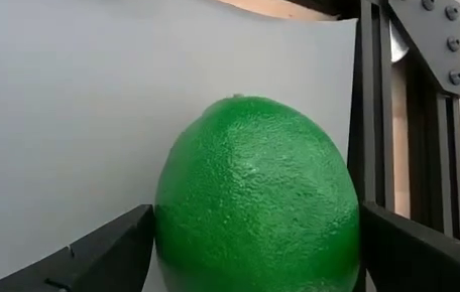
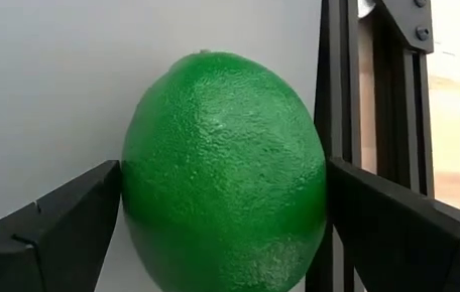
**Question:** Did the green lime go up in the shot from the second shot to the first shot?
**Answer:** no

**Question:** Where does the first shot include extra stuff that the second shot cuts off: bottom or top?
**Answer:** top

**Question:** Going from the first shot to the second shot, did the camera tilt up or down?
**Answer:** down

